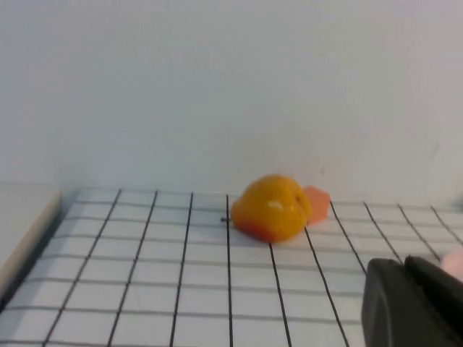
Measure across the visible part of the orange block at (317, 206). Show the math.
Real span ~ 4.3 cm
Edges: (315, 187), (320, 220)
Span in pixels = sqrt((320 - 315)**2 + (220 - 187)**2) = 33 px
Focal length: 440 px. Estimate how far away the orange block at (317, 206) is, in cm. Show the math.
Distance = focal length * real span / span in pixels = 440 * 4.3 / 33 = 57.3 cm
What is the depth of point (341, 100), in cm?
57.1
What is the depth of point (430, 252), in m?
0.530
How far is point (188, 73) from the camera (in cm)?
54.3
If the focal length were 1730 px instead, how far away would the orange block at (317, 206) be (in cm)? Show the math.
Distance = focal length * real span / span in pixels = 1730 * 4.3 / 33 = 225.4 cm
